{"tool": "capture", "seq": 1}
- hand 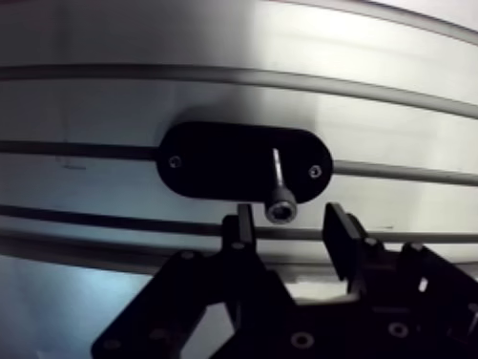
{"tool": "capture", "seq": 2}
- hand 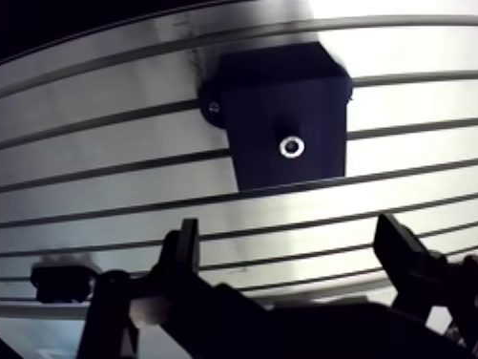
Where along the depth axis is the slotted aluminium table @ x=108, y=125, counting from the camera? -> 0.290m
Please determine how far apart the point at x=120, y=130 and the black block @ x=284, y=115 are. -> 0.149m
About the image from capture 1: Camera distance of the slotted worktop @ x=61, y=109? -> 0.203m
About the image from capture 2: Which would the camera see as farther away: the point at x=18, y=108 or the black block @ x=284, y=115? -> the point at x=18, y=108
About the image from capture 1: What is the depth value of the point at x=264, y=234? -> 0.243m
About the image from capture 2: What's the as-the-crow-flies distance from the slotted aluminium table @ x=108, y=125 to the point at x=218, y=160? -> 0.099m
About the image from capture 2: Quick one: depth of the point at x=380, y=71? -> 0.266m
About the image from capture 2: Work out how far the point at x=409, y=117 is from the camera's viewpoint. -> 0.294m
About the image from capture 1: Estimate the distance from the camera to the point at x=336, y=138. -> 0.217m
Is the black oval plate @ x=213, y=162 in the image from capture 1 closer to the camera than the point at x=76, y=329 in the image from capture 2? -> yes
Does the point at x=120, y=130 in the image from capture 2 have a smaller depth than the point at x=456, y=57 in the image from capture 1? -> no
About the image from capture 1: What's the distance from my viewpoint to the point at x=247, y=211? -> 0.168m
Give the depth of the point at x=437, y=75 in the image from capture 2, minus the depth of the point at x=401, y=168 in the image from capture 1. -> 0.041m
